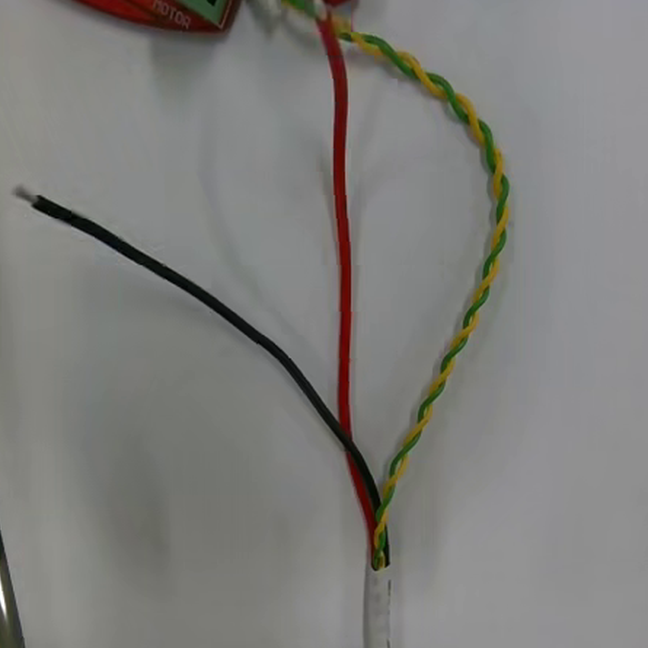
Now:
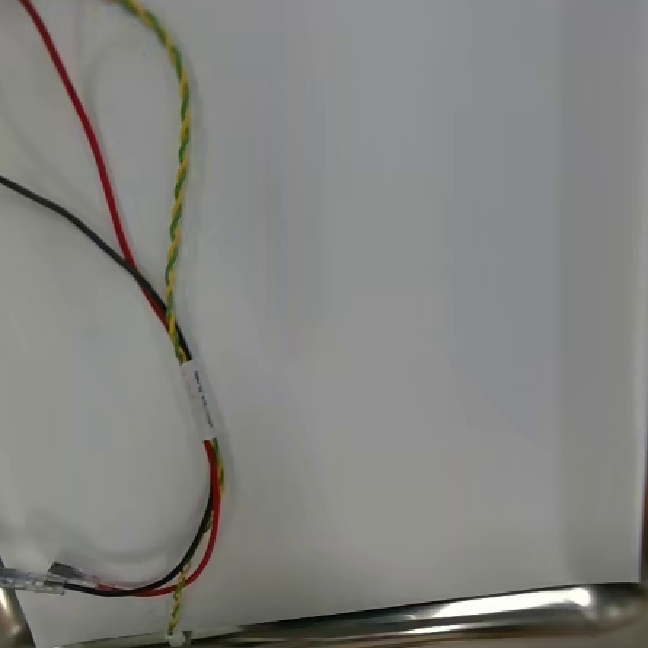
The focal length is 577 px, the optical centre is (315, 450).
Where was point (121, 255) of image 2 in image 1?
[337, 420]
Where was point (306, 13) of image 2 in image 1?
out of view
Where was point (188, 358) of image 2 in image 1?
[386, 564]
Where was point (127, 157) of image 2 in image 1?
[385, 303]
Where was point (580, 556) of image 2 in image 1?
out of view
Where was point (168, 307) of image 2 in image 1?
[382, 503]
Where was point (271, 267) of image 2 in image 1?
[536, 475]
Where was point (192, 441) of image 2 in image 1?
out of view
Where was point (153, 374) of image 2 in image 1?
[330, 574]
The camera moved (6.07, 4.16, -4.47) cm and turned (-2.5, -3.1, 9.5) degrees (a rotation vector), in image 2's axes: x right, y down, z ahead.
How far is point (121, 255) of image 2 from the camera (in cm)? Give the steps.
Match in image 1: (337, 420)
Lens distortion: small
With the camera's turn undone = (337, 420) rotated by (2.5, 3.1, -9.5) degrees = (361, 389)
Disparity in x = 361 - 121 = 240 px
Pixels from centre = 361 - 315 = 46 px
Depth = (focal length * move right - pixels from centre * move ahead) / disparity = (577 * 6.07 - 46 * (-4.47)) / 240 = (3502.39 - (-205.62)) / 240 = 3708.01 / 240 = 15.5 cm
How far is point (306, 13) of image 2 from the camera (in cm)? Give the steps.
Match in image 1: out of view, so can't triangulate
Depth ≈ 13.2 cm
